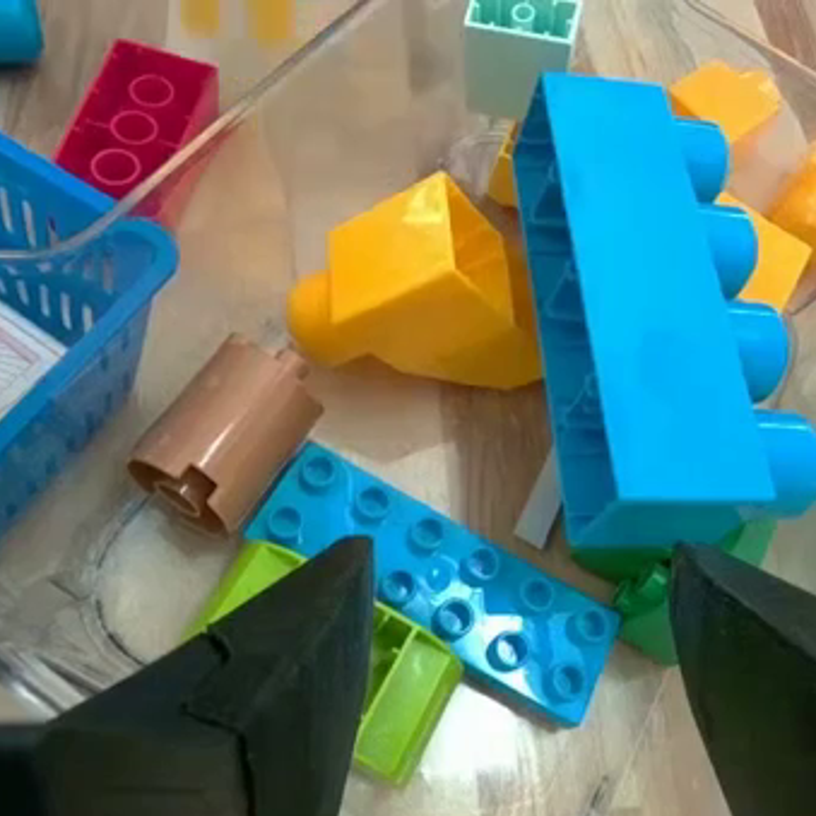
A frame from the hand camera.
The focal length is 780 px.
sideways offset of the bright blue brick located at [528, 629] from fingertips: right 0.009 m
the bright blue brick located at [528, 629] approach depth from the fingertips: 0.076 m
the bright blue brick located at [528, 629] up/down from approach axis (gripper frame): down 0.061 m
